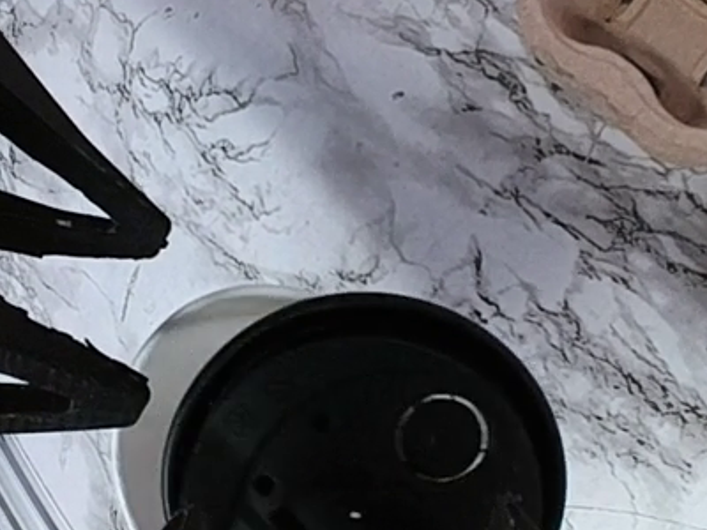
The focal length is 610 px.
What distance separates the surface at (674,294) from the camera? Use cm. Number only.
21.0
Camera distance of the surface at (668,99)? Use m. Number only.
0.202
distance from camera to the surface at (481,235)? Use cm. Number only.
23.6
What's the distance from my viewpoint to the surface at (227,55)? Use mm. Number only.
285
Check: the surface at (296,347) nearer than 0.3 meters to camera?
yes
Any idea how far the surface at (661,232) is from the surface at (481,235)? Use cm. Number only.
7.2
